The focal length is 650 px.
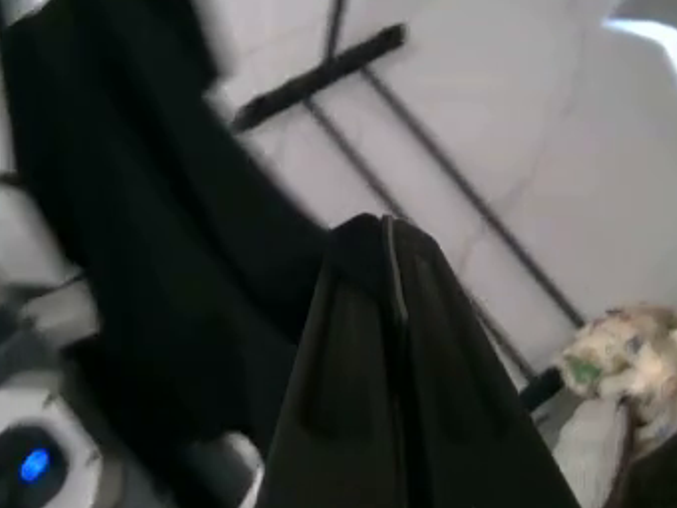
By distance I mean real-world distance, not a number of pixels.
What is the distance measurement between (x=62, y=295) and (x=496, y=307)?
2.410 feet

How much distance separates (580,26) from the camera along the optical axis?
55.71 inches

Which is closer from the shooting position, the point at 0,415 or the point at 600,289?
the point at 0,415

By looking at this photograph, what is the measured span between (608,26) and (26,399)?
4.422ft

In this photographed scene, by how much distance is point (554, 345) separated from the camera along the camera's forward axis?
3.815 feet

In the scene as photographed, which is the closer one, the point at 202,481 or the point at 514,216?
the point at 202,481

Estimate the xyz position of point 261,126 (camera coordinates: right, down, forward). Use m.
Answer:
(-0.146, -0.244, 1.230)

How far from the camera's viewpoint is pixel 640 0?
4.267ft

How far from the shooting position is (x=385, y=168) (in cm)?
123.9

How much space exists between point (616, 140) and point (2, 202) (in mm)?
1185

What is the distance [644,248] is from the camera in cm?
125.8

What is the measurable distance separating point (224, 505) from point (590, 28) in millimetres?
1230

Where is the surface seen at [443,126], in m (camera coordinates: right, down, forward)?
(0.209, -0.255, 1.291)

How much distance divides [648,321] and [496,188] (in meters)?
0.618

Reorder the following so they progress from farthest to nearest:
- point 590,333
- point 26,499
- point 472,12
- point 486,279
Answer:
1. point 472,12
2. point 486,279
3. point 590,333
4. point 26,499

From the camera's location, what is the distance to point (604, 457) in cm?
66.7

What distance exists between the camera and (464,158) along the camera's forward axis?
1272mm

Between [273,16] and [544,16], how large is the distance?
23.32 inches

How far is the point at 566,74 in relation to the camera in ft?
4.501

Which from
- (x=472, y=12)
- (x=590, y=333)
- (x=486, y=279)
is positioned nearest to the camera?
(x=590, y=333)

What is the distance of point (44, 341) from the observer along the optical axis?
559 millimetres

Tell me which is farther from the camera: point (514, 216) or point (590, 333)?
point (514, 216)

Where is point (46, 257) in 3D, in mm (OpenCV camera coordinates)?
(-493, 7, 1076)
